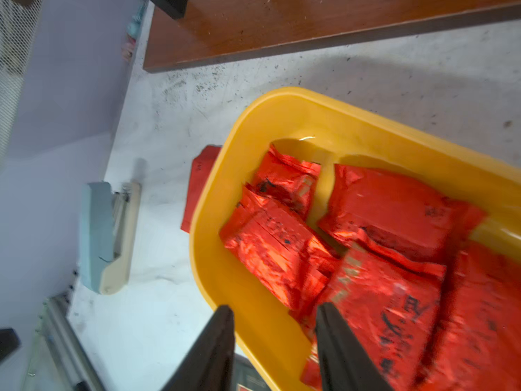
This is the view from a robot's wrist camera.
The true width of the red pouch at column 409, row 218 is 0.046 metres.
